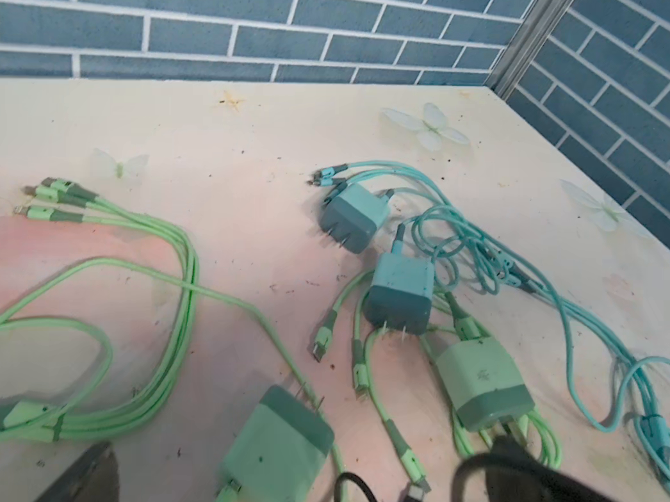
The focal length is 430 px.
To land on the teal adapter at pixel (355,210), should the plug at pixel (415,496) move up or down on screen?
up
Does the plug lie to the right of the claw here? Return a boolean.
true
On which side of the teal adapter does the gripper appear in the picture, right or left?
left
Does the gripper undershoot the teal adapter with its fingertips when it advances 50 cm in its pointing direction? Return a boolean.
false
